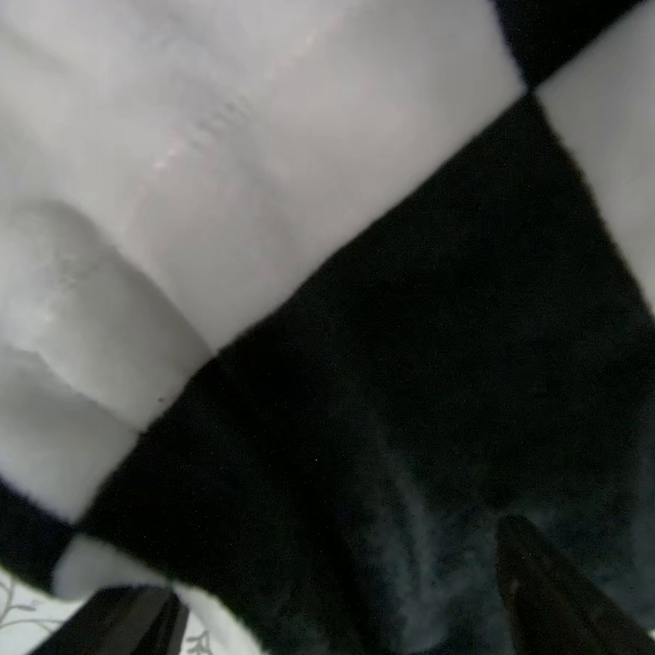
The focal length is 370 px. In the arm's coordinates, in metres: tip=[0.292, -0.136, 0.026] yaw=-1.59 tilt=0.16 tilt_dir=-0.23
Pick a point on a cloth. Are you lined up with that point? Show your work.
Cloth: at (322, 280)
Going straight down, the gripper lands at: (340, 507)
Error right in the picture ≈ -0.003 m
Error up in the picture ≈ 0.060 m
Picture right, in the arm's axes = (cos(yaw), sin(yaw)) = (cos(-1.59), sin(-1.59)) = (-0.019, -1.000)
Picture up, in the arm's axes = (-sin(yaw), cos(yaw)) = (1.000, -0.019)
Move = error right × picture right + error up × picture up = -0.003 × (-0.019, -1.000) + 0.060 × (1.000, -0.019) = (0.060, 0.002) m
Target = tip + move = (0.292, -0.136) + (0.060, 0.002) = (0.352, -0.134) m
Length of the move = √(0.060² + 0.002²) = 0.060 m
Lined up (within 0.02 m)? 0.060 ≥ 0.02, so no
